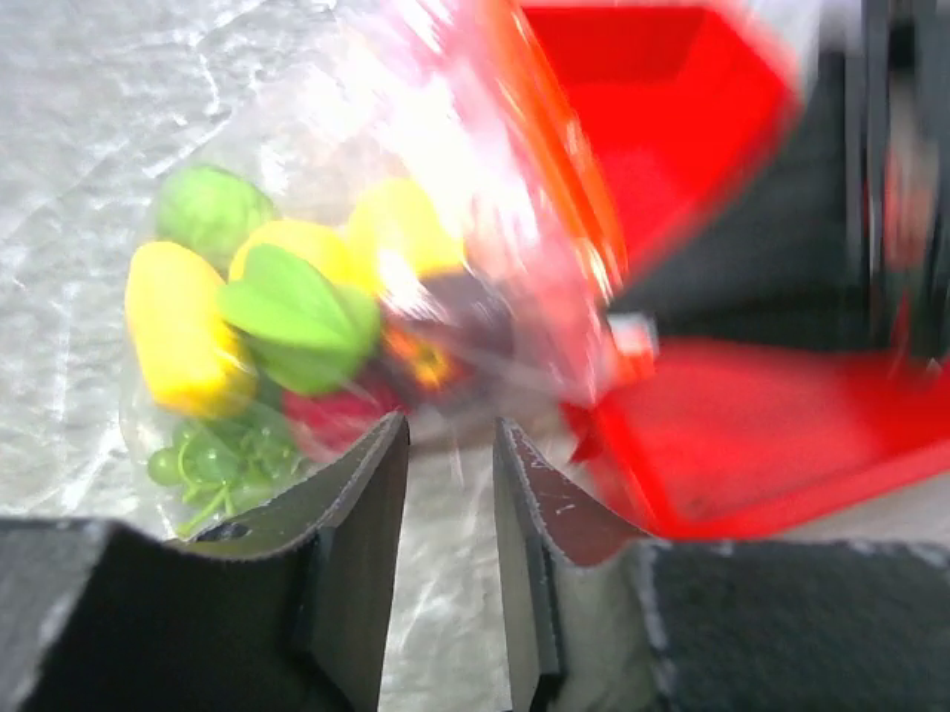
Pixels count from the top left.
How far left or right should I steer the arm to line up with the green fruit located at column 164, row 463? left 15.6 centimeters
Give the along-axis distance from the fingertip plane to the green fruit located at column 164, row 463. around 6.6 centimeters
